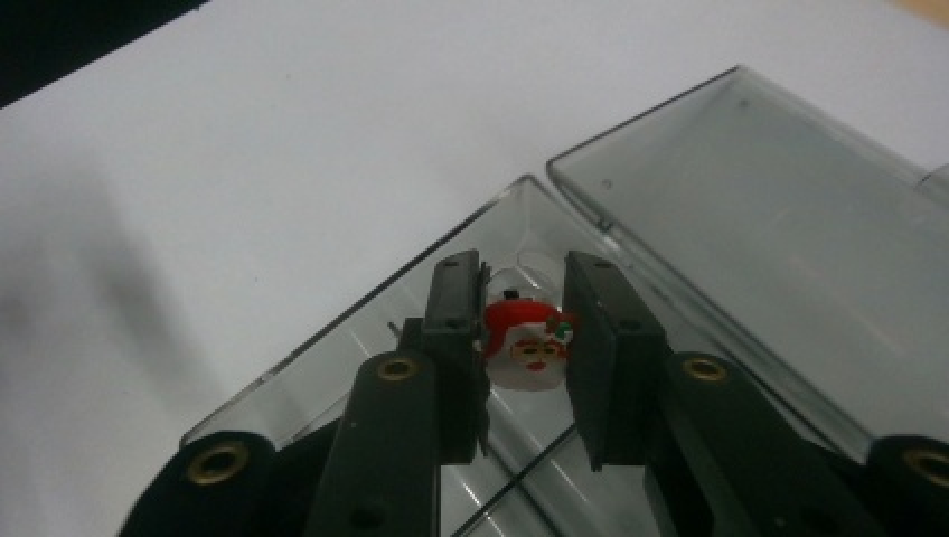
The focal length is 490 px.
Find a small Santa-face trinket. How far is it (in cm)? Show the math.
Pixel: (529, 330)
Endpoints: (489, 342), (567, 346)
Span in the image = sqrt((567 - 489)^2 + (346 - 342)^2) = 78 px
Real span ≈ 1.4 cm
Depth = focal length * real span / span in the image = 490 * 1.4 / 78 = 8.8 cm
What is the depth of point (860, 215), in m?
0.18
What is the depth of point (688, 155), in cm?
19.9
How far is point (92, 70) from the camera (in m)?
0.26
